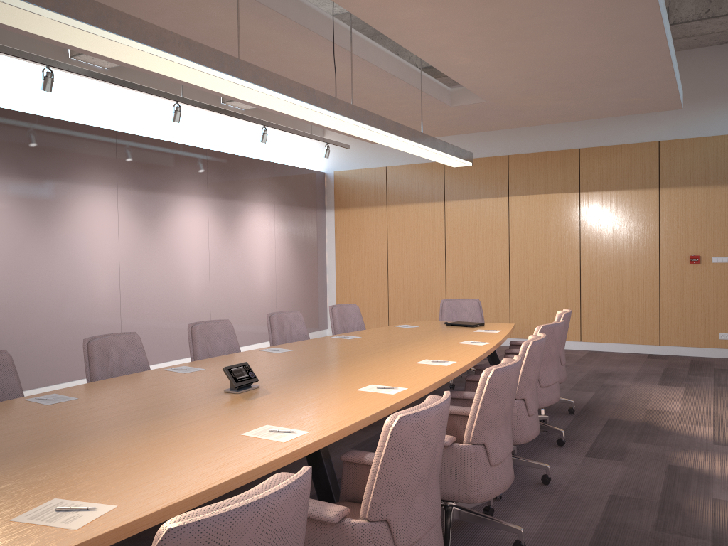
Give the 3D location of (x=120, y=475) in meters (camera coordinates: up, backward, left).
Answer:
(-0.68, -2.13, 0.82)

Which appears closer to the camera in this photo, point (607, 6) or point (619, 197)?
point (607, 6)

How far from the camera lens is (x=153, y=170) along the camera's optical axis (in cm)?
811

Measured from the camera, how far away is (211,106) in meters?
7.20

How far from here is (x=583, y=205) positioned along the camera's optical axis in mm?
9462

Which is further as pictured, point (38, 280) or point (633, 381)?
point (633, 381)

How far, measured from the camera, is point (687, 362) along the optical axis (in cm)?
831

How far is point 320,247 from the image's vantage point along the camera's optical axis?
11533 mm

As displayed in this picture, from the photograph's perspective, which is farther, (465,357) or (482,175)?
(482,175)

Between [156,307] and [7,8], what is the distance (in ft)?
20.3

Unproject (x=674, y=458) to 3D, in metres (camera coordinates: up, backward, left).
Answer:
(-1.32, -4.50, -2.21)

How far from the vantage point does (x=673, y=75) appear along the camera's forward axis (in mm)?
5819

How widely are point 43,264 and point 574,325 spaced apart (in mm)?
7261

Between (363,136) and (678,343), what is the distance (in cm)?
634

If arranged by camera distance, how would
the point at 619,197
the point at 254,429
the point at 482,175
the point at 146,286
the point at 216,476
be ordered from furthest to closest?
the point at 482,175 > the point at 619,197 > the point at 146,286 > the point at 254,429 > the point at 216,476

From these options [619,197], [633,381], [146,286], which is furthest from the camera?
[619,197]

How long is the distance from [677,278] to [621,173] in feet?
5.54

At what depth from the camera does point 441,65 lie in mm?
5396

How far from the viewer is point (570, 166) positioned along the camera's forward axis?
954 centimetres

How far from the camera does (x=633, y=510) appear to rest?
11.8 feet

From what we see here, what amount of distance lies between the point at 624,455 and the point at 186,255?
6112 mm

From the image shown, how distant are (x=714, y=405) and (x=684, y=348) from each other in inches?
122

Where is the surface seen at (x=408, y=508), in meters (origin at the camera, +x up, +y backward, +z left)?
(-0.81, -2.17, -0.15)
